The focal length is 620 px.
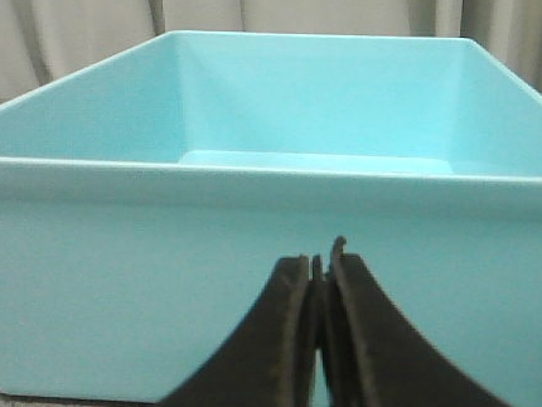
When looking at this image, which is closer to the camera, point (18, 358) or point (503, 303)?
point (503, 303)

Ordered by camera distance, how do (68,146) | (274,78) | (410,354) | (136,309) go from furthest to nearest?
1. (274,78)
2. (68,146)
3. (136,309)
4. (410,354)

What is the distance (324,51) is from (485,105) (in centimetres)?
15.0

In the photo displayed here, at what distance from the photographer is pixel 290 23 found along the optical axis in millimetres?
660

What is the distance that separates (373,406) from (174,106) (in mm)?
442

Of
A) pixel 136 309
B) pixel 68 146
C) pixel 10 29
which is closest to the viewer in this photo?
pixel 136 309

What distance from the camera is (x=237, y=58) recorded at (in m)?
0.491

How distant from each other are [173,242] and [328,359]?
0.107 meters

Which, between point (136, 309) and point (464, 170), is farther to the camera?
point (464, 170)

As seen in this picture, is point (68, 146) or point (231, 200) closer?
point (231, 200)

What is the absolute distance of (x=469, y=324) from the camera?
212 millimetres

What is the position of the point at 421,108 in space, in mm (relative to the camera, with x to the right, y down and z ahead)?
(121, -75, 484)

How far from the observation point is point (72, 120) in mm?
328

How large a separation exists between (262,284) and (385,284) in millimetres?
42

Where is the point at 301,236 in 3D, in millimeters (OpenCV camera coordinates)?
(10, 11, 204)

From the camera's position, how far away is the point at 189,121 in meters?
0.514

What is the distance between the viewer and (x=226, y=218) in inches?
8.04

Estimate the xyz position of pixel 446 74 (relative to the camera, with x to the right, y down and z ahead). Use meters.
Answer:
(0.138, -0.100, 0.471)

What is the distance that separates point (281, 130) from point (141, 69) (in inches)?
5.24

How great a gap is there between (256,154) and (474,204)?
1.111 feet

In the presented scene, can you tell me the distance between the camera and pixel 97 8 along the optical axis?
65.3 centimetres

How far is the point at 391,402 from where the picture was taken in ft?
0.225

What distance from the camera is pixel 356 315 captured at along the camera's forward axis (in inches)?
3.69
